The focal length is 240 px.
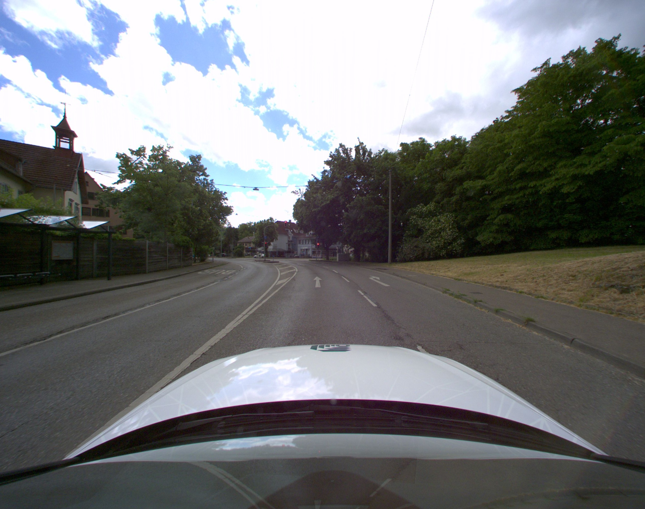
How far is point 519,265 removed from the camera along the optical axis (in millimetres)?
11885

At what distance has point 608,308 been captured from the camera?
5.48 m

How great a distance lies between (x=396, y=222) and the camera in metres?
33.8

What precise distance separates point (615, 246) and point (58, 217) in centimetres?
3027

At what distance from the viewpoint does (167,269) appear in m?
18.3

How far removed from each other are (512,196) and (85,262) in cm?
2802

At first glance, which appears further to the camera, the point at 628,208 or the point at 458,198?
the point at 458,198

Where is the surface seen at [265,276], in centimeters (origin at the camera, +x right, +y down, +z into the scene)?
(-407, 153, 1591)

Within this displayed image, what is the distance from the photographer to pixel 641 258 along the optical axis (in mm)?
6377

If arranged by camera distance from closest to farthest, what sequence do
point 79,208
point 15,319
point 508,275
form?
point 15,319 < point 508,275 < point 79,208

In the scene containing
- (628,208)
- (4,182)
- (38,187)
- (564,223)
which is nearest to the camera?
(628,208)

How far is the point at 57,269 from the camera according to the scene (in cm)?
1073

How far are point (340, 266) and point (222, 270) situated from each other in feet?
38.0

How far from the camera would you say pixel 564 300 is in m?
6.55

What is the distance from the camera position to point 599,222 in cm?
1643

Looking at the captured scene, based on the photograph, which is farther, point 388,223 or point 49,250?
point 388,223

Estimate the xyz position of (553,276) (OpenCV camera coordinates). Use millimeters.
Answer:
(7636, 784, 8131)

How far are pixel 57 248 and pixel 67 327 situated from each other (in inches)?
343

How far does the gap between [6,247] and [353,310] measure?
1297cm

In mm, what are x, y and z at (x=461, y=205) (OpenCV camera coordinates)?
(13994, -4900, 25071)

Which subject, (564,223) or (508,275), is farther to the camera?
(564,223)

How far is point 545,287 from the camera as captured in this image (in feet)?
25.3

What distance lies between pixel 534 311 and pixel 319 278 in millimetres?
10258
